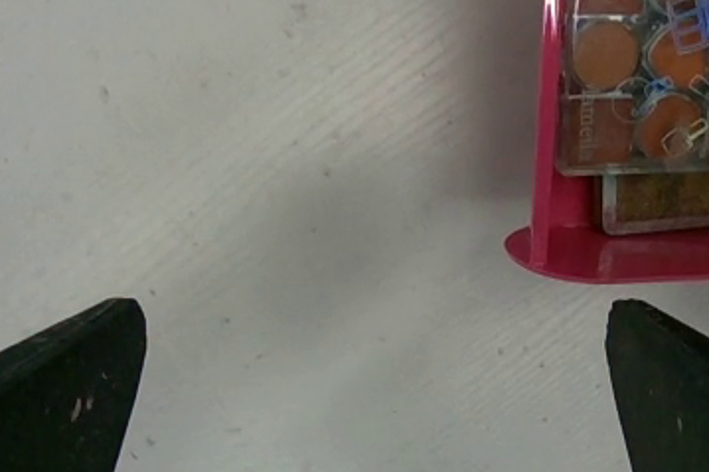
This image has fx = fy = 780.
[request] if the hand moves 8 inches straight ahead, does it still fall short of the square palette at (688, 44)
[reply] no
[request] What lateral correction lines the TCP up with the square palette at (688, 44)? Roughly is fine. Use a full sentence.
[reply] Centering the tool tip on the square palette at (688, 44) calls for a sideways translation of 3 inches to the right.
